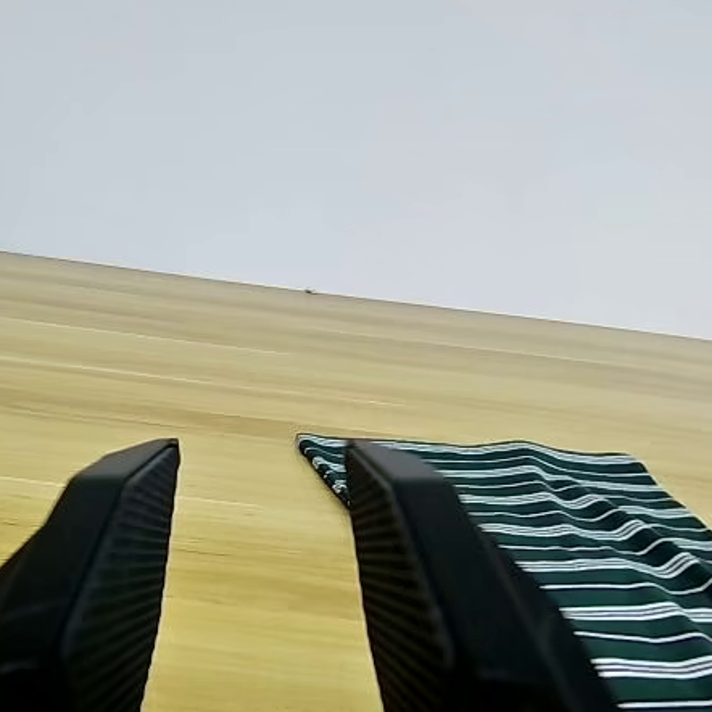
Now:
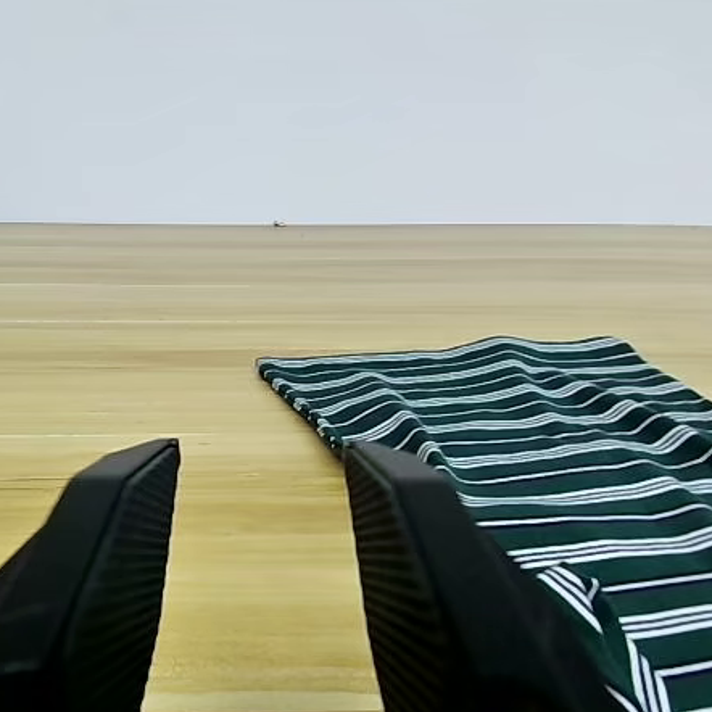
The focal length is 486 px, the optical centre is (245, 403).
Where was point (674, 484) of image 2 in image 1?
[676, 610]
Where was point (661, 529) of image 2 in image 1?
[663, 653]
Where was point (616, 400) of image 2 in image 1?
[626, 518]
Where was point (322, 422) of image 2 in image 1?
hidden
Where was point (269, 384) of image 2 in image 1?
[309, 461]
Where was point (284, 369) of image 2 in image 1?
[322, 447]
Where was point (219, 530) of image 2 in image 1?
[266, 605]
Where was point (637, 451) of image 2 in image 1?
[644, 573]
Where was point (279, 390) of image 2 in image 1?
[319, 469]
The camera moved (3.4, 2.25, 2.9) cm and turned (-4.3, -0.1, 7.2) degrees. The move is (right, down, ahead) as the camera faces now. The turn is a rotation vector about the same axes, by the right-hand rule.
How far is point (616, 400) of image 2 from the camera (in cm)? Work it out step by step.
Same point in image 1: (626, 518)
Lens distortion: small
With the camera's turn undone = (626, 518) rotated by (4.3, 0.1, -7.2) degrees = (632, 432)
Parallax in y = 432 - 400 = 32 px
Pixels from centre = 432 - 403 = 29 px
Depth = (focal length * move down - pixels from centre * move ahead) / parallax = (486 * 2.25 - 29 * 2.9) / 32 = (1093.5 - 84.1) / 32 = 1009.4 / 32 = 31.5 cm
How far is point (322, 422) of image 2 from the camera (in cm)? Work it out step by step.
Same point in image 1: hidden, so can't triangulate
Estimated depth ~ 28.6 cm
